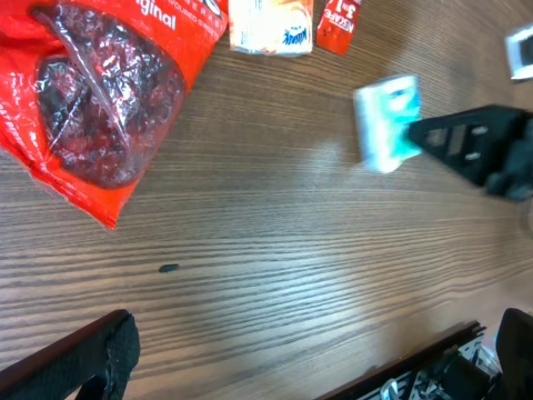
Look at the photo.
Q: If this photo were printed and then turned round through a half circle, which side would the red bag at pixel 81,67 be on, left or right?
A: Right
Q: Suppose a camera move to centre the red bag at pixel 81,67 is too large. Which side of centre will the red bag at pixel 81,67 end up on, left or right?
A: Right
